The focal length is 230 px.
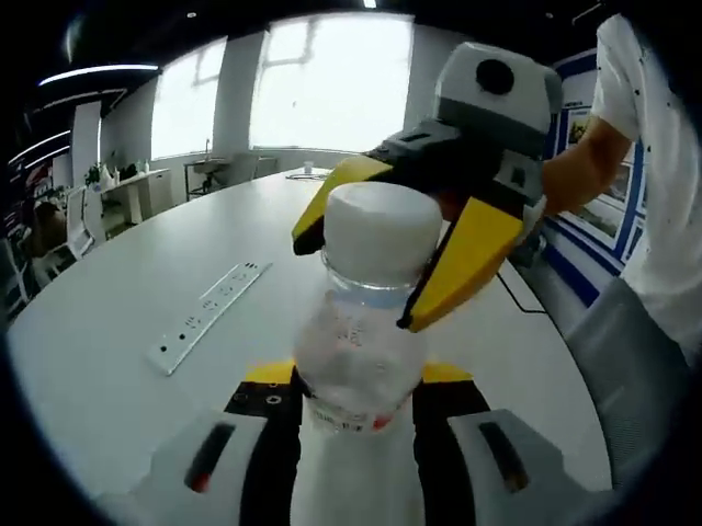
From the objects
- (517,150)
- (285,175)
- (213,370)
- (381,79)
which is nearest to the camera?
(517,150)

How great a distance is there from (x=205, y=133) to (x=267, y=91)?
3.702 feet

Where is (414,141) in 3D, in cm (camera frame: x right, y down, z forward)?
(2.9, -6.2, 10.6)

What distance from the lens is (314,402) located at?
0.301ft

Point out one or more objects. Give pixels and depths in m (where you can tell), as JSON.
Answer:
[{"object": "white table", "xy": [99, 362]}, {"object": "grey chair", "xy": [636, 362]}, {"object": "white cap", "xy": [384, 225], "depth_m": 0.053}, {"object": "black cable", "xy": [514, 299]}, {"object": "clear plastic bottle", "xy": [357, 351]}, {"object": "white power strip", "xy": [208, 312], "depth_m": 0.273}]

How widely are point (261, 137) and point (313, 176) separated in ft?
5.25

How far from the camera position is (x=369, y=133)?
2.15m

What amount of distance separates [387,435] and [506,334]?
0.824 feet

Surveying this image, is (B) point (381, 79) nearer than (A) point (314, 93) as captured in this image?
Yes

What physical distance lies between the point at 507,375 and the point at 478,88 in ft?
1.02

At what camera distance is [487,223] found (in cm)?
6.9

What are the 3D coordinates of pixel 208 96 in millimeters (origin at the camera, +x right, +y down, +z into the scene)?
(-2079, -2292, 2092)

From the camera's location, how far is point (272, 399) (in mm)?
74

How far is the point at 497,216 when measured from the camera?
71 millimetres

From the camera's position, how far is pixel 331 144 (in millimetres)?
2274

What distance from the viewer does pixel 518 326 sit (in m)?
0.32

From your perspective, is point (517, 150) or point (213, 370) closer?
point (517, 150)

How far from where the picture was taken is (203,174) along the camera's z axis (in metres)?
2.34
